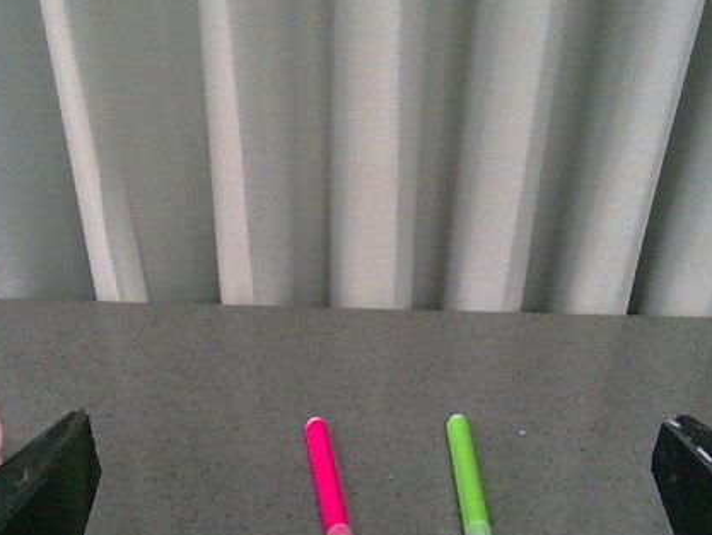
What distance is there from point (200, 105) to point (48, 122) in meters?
0.148

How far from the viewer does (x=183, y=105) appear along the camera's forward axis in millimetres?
600

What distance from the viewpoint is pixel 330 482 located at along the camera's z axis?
43.5 cm

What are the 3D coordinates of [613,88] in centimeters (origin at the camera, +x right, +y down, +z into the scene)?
(21.1, -14.7, 57.5)

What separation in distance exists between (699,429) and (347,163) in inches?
20.52

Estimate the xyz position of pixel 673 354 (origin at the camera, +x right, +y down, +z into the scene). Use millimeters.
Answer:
(273, 75, 602)

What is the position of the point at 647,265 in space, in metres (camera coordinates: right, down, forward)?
(0.277, -0.001, 0.666)

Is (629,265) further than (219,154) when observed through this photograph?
Yes

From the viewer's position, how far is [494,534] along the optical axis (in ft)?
1.374

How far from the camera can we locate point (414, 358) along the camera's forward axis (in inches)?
23.14

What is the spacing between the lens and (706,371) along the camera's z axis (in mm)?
584

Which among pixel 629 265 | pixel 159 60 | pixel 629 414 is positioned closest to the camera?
pixel 629 414

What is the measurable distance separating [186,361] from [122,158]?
188mm

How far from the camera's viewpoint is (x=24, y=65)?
0.583 m

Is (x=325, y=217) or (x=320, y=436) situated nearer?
(x=320, y=436)

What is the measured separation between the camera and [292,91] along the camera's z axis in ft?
1.926

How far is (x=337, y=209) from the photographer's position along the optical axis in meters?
0.633

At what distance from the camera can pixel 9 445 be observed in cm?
47.4

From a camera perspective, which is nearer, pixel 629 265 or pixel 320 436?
pixel 320 436

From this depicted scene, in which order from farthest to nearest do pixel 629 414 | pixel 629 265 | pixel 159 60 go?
pixel 629 265 → pixel 159 60 → pixel 629 414

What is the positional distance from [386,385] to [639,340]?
0.239m

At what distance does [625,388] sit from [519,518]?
18.1 centimetres

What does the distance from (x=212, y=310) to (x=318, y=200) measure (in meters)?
0.146
